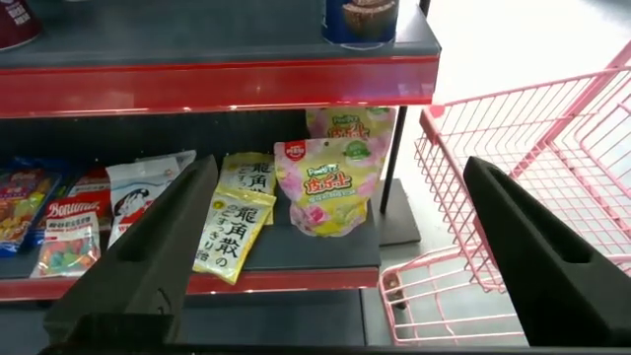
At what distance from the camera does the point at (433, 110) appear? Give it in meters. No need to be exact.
0.53 meters.

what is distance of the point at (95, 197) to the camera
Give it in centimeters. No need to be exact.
64 centimeters.

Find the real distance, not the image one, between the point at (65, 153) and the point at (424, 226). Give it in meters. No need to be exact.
1.16 meters.

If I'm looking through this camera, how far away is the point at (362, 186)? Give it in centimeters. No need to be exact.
55 centimeters.

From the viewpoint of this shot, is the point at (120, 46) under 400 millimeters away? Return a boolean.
True

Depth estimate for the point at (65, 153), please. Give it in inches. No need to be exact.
29 inches.

